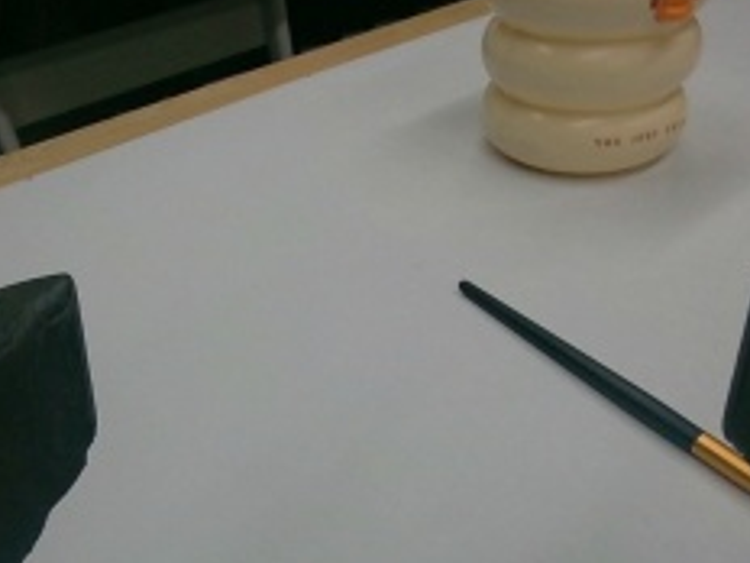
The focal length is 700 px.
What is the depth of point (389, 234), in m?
0.323
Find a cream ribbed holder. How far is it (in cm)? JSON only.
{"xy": [593, 30], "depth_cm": 30.1}
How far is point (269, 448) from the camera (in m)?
0.227
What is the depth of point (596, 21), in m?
0.297
